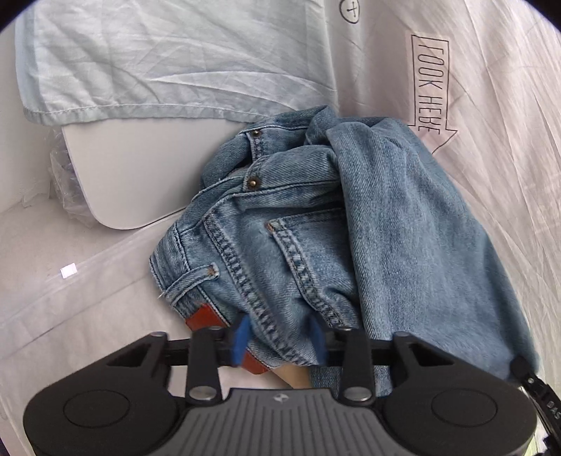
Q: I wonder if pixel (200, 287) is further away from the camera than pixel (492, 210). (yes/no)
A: no
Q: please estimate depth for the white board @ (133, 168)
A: around 6.5 inches
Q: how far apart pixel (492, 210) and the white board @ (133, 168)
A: around 16.4 inches
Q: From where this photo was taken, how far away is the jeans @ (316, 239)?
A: around 6.5 inches
